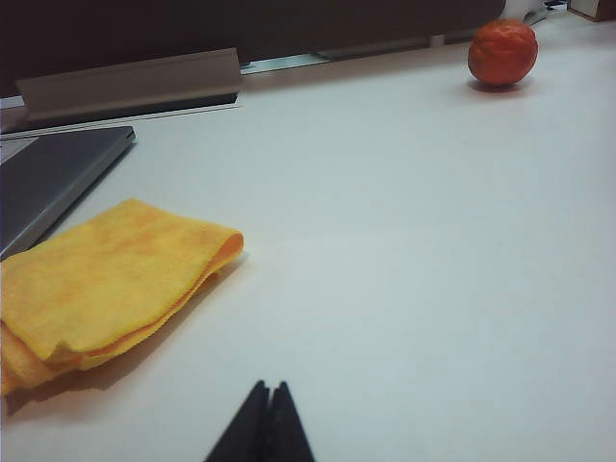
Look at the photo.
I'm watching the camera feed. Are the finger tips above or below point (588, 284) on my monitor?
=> Below
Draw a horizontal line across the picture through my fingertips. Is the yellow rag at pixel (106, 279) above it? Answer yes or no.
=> Yes
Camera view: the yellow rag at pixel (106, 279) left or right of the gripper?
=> left
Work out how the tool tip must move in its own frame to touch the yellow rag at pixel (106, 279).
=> Left 14.3 cm, down 11.3 cm, forward 18.4 cm
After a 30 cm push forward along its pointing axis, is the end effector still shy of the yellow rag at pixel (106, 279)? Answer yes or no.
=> No
